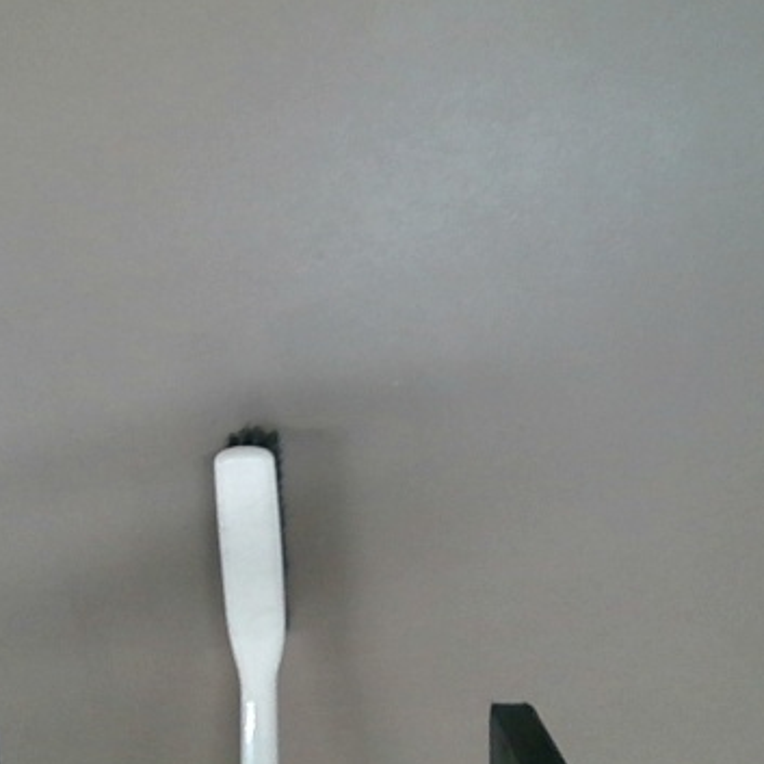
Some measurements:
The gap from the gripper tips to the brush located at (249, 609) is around 376 millimetres.
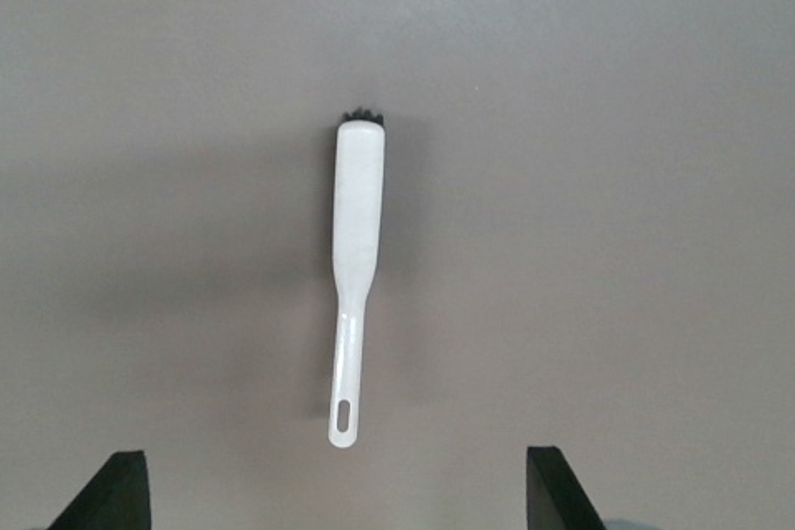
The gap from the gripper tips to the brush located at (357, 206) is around 370 millimetres.
